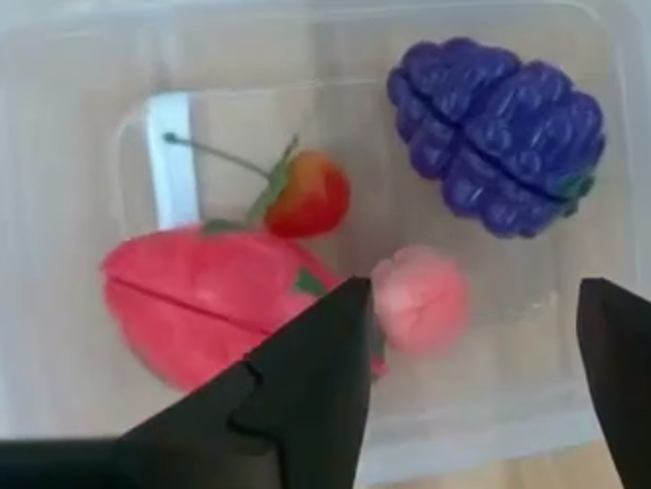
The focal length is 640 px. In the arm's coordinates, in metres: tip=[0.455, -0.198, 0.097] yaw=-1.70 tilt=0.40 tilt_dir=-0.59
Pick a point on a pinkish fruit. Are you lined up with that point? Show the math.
Pinkish fruit: pixel (423, 298)
Where the gripper would land: (418, 273)
Gap right in the picture ≈ 0.002 m
Gap up in the picture ≈ -0.007 m
Picture right, in the arm's axes = (cos(yaw), sin(yaw)) = (cos(-1.70), sin(-1.70)) = (-0.129, -0.992)
Picture up, in the arm's axes = (-sin(yaw), cos(yaw)) = (0.992, -0.129)
Move = gap right · picture right + gap up · picture up = 0.002 · (-0.129, -0.992) + (-0.007) · (0.992, -0.129) = (-0.007, -0.001) m
New position = tip + move = (0.455, -0.198) + (-0.007, -0.001) = (0.448, -0.199) m
Distance to move = √((-0.007)² + (-0.001)²) = 0.007 m
Lined up (within 0.02 m)? 0.007 < 0.02, so yes
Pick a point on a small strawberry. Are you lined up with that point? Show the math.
Small strawberry: pixel (304, 196)
Where the gripper would land: (418, 273)
Gap right in the picture ≈ -0.030 m
Gap up in the picture ≈ 0.021 m
Picture right, in the arm's axes = (cos(yaw), sin(yaw)) = (cos(-1.70), sin(-1.70)) = (-0.129, -0.992)
Picture up, in the arm's axes = (-sin(yaw), cos(yaw)) = (0.992, -0.129)
Move = gap right · picture right + gap up · picture up = -0.030 · (-0.129, -0.992) + 0.021 · (0.992, -0.129) = (0.025, 0.027) m
New position = tip + move = (0.455, -0.198) + (0.025, 0.027) = (0.480, -0.171) m
Distance to move = √(0.025² + 0.027²) = 0.037 m
Lined up (within 0.02 m)? 0.037 ≥ 0.02, so no
